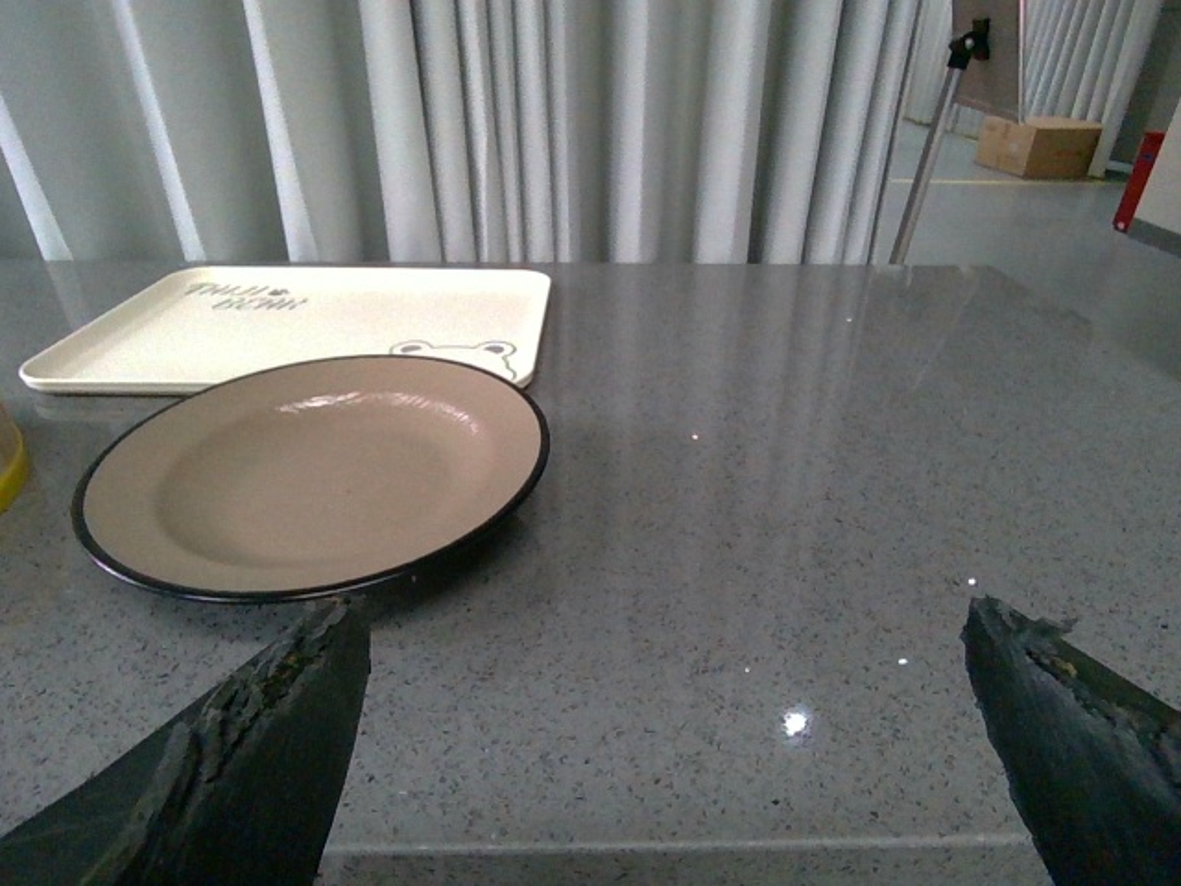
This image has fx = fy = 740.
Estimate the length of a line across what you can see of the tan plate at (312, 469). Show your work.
Physical size ~ 21.6 cm
Opposite edges: (76, 531), (545, 427)
Apparent size = sqrt((545 - 76)**2 + (531 - 427)**2) = 480 px
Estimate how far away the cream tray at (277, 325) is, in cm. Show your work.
Physical size ~ 38.0 cm
Opposite edges: (78, 330), (543, 330)
Apparent size = 543 - 78 = 465 px
Depth = focal length * physical size / apparent size = 740 * 38.0 / 465 = 60.5 cm
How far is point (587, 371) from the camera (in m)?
0.571
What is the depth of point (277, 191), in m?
0.809
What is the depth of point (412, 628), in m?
0.325
